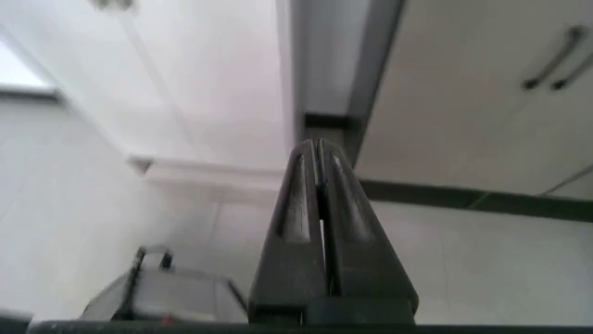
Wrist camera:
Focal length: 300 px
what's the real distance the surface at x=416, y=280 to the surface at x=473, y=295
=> 183 millimeters
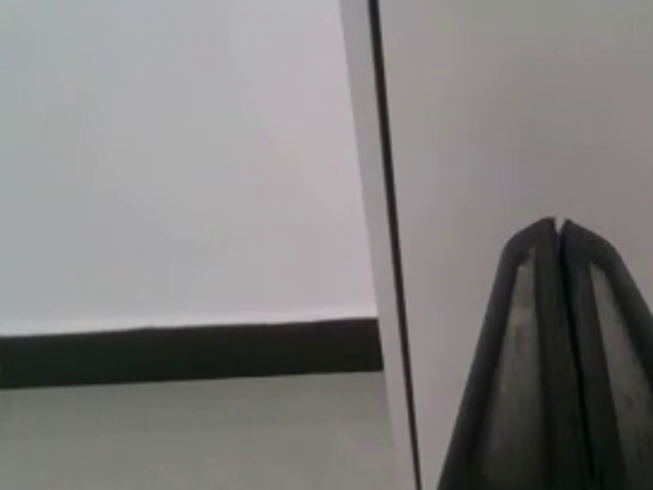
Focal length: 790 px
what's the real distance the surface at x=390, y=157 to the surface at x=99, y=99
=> 381 millimeters
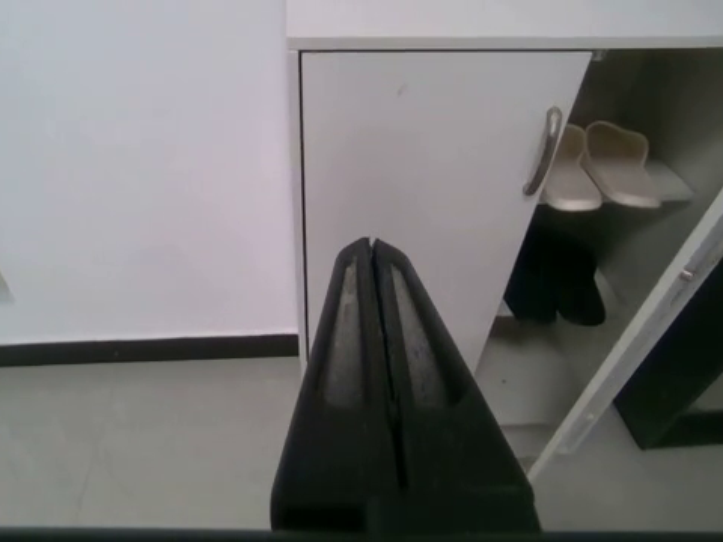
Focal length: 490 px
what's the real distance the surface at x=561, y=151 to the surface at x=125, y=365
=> 914 millimeters
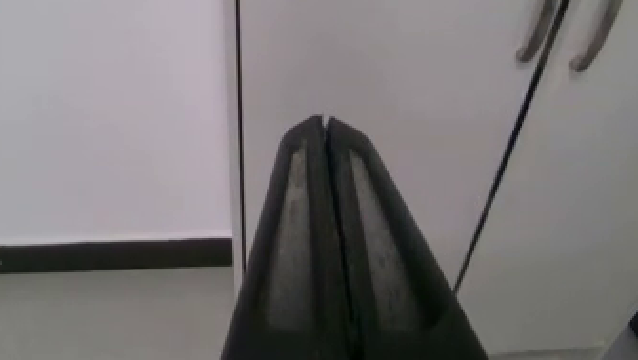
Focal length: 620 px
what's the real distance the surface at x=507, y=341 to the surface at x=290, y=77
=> 550 millimeters
